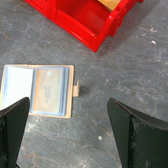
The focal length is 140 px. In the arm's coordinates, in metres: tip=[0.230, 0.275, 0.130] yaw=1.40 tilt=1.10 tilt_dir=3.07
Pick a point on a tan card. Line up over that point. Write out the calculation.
Tan card: pixel (48, 91)
Spot straight below the gripper: (80, 105)
Offset right in the image ≈ -0.061 m
Offset up in the image ≈ 0.028 m
Image right, in the arm's axes = (cos(yaw), sin(yaw)) = (cos(1.40), sin(1.40)) = (0.170, 0.985)
Image up, in the arm's axes = (-sin(yaw), cos(yaw)) = (-0.985, 0.170)
Move = offset right × image right + offset up × image up = -0.061 × (0.170, 0.985) + 0.028 × (-0.985, 0.170) = (-0.038, -0.055) m
Goal = tip + move = (0.230, 0.275) + (-0.038, -0.055) = (0.192, 0.220) m
Length of the move = √((-0.038)² + (-0.055)²) = 0.067 m
Lined up already (within 0.02 m)? 0.067 ≥ 0.02, so no
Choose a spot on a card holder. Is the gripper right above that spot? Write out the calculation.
Card holder: pixel (37, 90)
Spot straight below the gripper: (80, 105)
Offset right in the image ≈ -0.086 m
Offset up in the image ≈ 0.032 m
Image right, in the arm's axes = (cos(yaw), sin(yaw)) = (cos(1.40), sin(1.40)) = (0.170, 0.985)
Image up, in the arm's axes = (-sin(yaw), cos(yaw)) = (-0.985, 0.170)
Move = offset right × image right + offset up × image up = -0.086 × (0.170, 0.985) + 0.032 × (-0.985, 0.170) = (-0.046, -0.079) m
Goal = tip + move = (0.230, 0.275) + (-0.046, -0.079) = (0.184, 0.196) m
Length of the move = √((-0.046)² + (-0.079)²) = 0.091 m
Lined up (within 0.02 m)? 0.091 ≥ 0.02, so no
